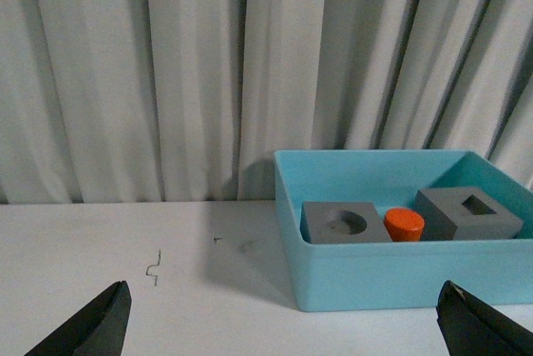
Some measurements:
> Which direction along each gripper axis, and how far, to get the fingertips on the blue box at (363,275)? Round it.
0.12m to the right, 0.19m down and 0.23m forward
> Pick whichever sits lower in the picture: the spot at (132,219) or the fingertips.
The fingertips
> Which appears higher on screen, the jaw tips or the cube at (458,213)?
The cube at (458,213)
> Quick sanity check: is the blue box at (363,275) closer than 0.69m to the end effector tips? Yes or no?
Yes
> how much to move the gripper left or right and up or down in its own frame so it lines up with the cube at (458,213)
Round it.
0.26m to the right and 0.17m down
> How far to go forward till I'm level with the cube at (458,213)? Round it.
Approximately 0.32m
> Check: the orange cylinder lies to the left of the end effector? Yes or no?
No
